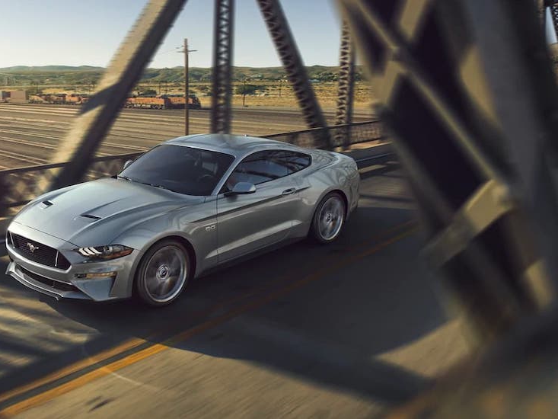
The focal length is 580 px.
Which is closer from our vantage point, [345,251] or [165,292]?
[165,292]

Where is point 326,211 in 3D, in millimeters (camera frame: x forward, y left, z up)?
(8249, -659, -27)

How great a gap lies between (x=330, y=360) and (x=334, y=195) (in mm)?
3805

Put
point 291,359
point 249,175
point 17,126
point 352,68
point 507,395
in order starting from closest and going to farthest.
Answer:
1. point 507,395
2. point 291,359
3. point 249,175
4. point 352,68
5. point 17,126

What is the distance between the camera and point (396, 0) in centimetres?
133

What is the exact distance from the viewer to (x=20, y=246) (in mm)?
5871

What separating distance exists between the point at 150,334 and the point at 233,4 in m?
9.99

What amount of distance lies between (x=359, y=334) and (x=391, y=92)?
4274 mm

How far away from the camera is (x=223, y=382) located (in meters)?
4.42

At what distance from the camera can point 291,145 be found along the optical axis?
8.24 meters

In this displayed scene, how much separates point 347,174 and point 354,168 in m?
0.31

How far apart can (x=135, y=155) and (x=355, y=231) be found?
13.4 feet

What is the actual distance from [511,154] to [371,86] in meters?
0.35

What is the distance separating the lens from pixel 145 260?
5.66m

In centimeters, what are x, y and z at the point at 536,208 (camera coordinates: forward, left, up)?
(130, -55, 0)

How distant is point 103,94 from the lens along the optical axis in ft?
32.6

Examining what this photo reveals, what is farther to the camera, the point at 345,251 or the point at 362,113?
the point at 362,113

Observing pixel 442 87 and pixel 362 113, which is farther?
pixel 362 113

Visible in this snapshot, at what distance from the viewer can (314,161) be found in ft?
27.1

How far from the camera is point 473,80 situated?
1221mm

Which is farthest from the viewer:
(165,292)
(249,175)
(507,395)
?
(249,175)

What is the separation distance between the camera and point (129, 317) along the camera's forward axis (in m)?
5.64

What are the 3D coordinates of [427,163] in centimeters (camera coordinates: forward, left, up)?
(143, -36, 11)
